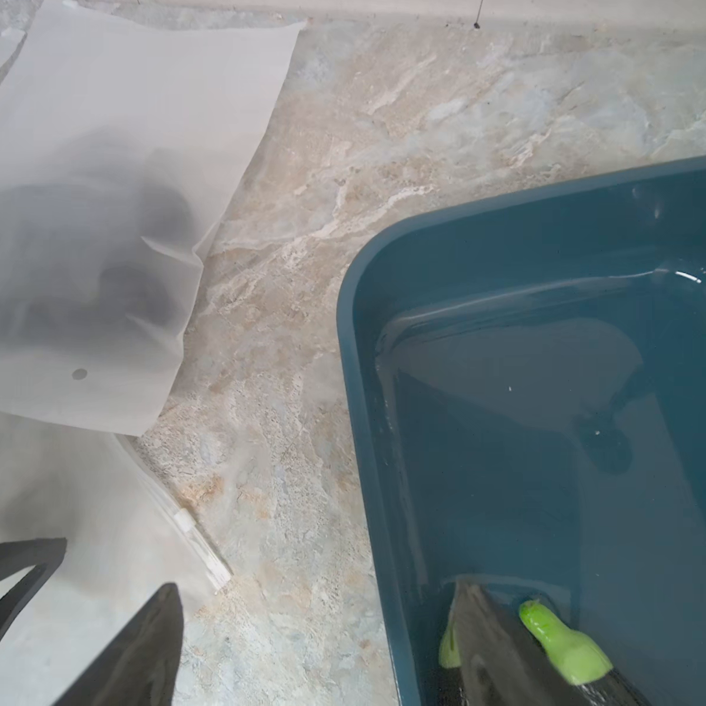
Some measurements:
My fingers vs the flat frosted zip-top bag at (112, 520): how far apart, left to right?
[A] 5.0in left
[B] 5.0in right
[A] 5.0in left
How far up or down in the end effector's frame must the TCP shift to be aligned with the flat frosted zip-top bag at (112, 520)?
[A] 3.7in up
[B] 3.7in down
[B] 3.7in down
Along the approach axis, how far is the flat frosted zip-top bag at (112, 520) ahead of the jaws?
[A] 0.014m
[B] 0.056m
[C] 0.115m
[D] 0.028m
[C] 0.115m
